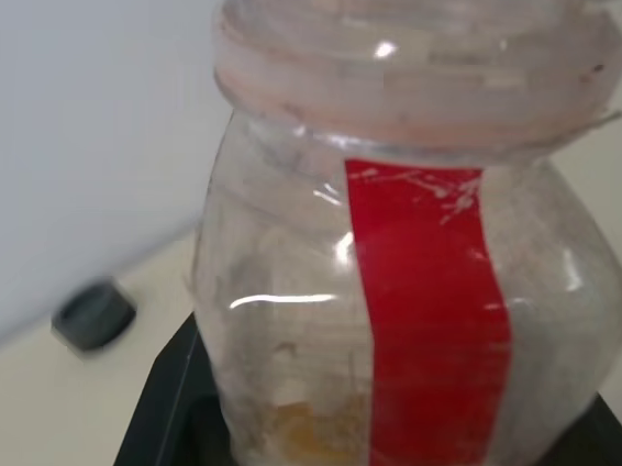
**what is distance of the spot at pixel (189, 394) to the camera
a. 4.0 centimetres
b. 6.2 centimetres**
b

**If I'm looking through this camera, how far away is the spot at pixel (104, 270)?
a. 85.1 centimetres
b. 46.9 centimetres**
b

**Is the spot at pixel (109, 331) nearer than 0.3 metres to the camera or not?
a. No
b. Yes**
a

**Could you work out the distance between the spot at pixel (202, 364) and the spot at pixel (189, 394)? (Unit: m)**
0.005 metres

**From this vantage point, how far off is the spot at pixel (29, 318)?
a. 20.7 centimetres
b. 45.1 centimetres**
b

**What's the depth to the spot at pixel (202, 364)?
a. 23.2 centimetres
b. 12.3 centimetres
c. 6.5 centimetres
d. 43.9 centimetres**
c

